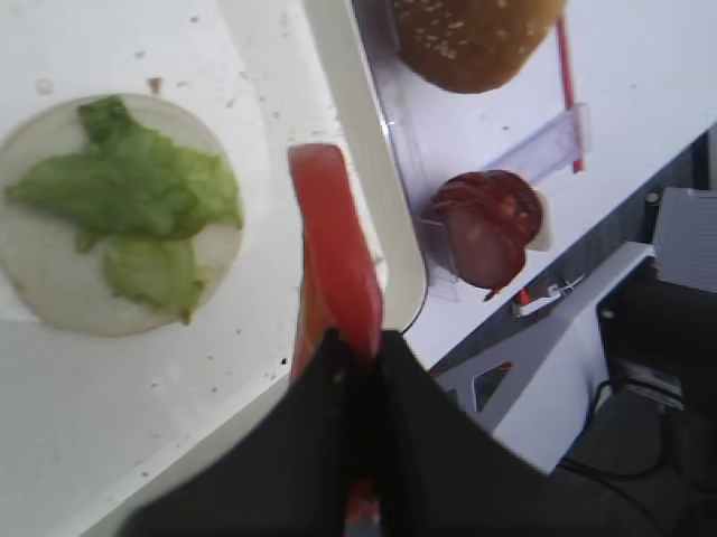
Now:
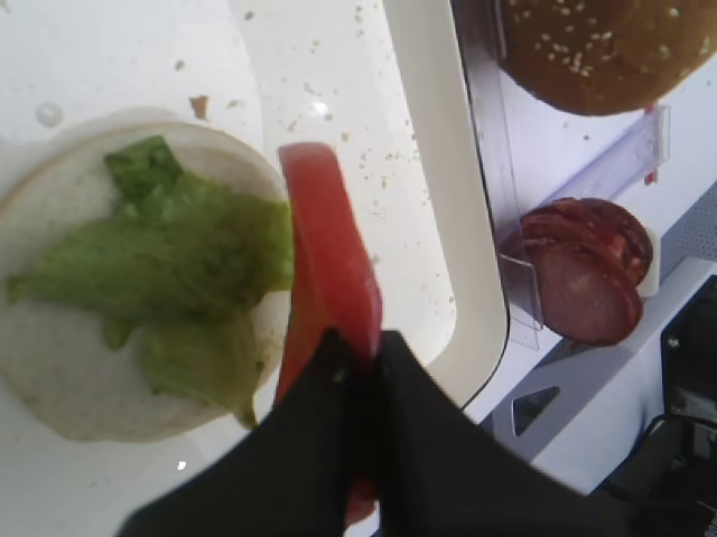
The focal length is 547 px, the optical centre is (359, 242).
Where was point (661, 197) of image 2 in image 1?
[592, 185]
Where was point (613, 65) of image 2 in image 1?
[469, 48]
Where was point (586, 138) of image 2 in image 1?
[505, 128]
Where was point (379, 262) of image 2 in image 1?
hidden
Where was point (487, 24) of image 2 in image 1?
[382, 24]
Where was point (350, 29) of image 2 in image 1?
[277, 31]
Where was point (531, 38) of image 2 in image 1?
[412, 32]
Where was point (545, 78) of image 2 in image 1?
[426, 64]
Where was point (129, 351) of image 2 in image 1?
[96, 259]
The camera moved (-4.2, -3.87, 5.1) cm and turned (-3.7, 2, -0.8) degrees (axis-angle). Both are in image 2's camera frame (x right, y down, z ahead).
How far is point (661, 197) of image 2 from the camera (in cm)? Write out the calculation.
Match in image 1: (592, 185)
Lens distortion: small
Without the rotation = (592, 185) rotated by (3.7, -2, 0.8) degrees = (573, 153)
Disparity in x = 573 - 661 = -88 px
Pixels from centre = 573 - 359 = 214 px
Depth = (focal length * move right - pixels from centre * move ahead) / disparity = (547 * (-4.2) - 214 * 5.1) / (-88) = (-2297.4 - 1091.4) / (-88) = -3388.8 / (-88) = 38.5 cm
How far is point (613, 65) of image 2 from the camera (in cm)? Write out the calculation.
Match in image 1: (469, 48)
Lens distortion: small
Without the rotation = (469, 48) rotated by (3.7, -2, 0.8) degrees = (455, 10)
Disparity in x = 455 - 613 = -158 px
Pixels from centre = 455 - 359 = 96 px
Depth = (focal length * move right - pixels from centre * move ahead) / disparity = (547 * (-4.2) - 96 * 5.1) / (-158) = (-2297.4 - 489.6) / (-158) = -2787 / (-158) = 17.6 cm
